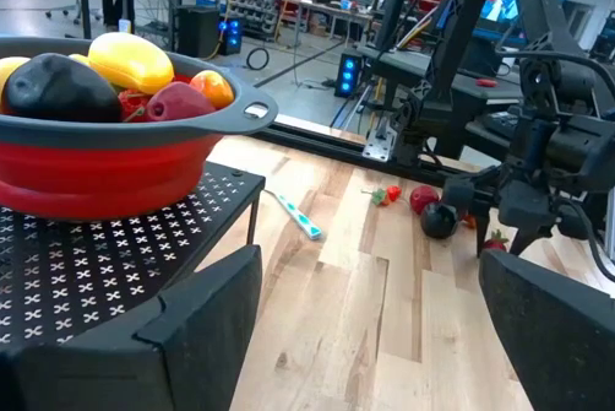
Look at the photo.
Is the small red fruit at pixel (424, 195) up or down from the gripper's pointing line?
down
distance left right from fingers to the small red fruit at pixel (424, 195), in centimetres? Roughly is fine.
10 cm right
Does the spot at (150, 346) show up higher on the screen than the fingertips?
no
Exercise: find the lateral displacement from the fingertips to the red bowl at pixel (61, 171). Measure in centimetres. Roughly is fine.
15 cm left
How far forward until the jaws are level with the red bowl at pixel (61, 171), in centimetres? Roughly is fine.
9 cm
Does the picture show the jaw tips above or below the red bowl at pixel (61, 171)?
below
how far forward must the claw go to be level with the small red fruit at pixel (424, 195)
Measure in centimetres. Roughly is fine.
39 cm
